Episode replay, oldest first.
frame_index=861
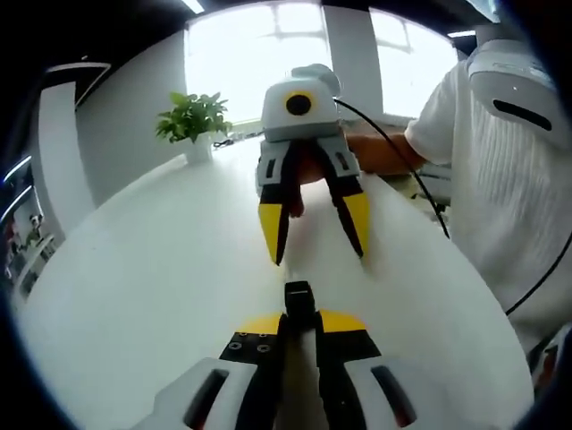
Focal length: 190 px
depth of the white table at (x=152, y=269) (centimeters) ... 18.0
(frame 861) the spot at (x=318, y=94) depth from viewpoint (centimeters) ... 14.5
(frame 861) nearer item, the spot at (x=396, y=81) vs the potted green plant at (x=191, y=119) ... potted green plant at (x=191, y=119)
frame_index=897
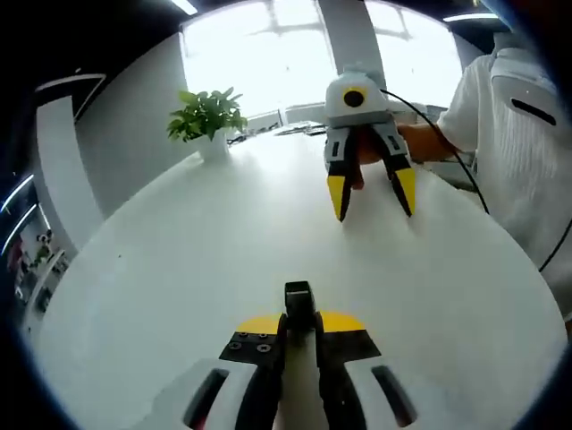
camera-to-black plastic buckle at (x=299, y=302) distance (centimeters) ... 12.5
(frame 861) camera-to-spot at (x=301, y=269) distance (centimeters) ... 16.8
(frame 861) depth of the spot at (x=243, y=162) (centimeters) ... 56.4
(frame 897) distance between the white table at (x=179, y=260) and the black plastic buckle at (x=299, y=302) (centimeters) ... 17.8
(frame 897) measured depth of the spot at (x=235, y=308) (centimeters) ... 14.4
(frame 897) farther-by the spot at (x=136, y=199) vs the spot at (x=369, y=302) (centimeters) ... 48.9
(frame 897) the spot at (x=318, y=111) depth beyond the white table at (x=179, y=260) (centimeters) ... 177.0
